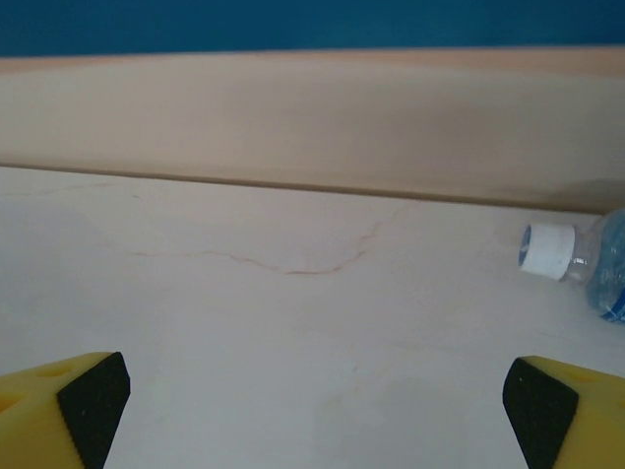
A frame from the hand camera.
Judging by eye, the back wall at column 312, row 116 is nine inches from the camera.
Pixel column 562, row 54 lies at roughly six inches from the camera.
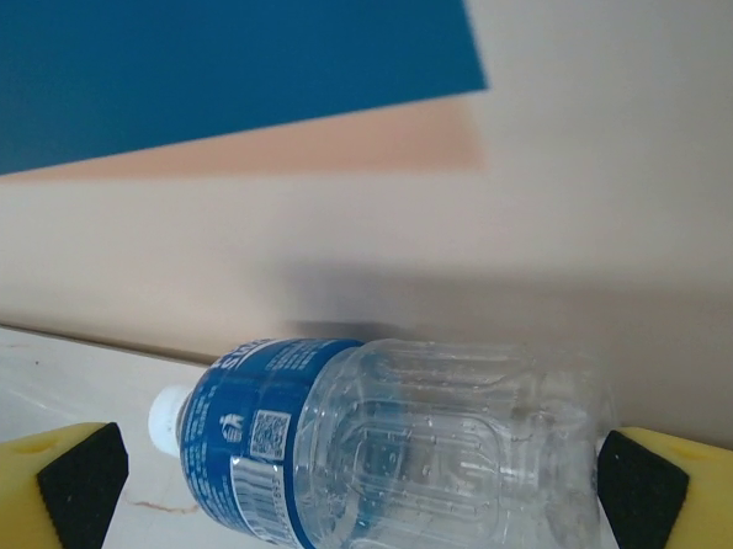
Judging by eye, the back wall at column 553, row 225 is four inches from the camera.
Pixel column 652, row 371 lies at roughly five inches from the camera.
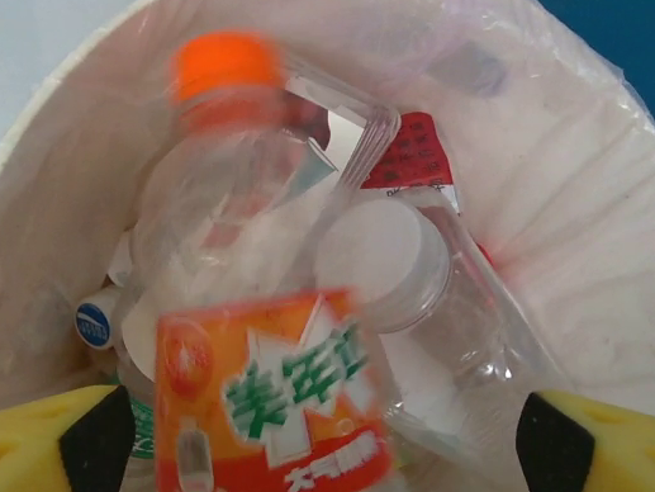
Judging by eye, pixel column 540, row 467 is three inches from the camera.
Pixel column 114, row 12 lies at roughly seventeen inches from the camera.
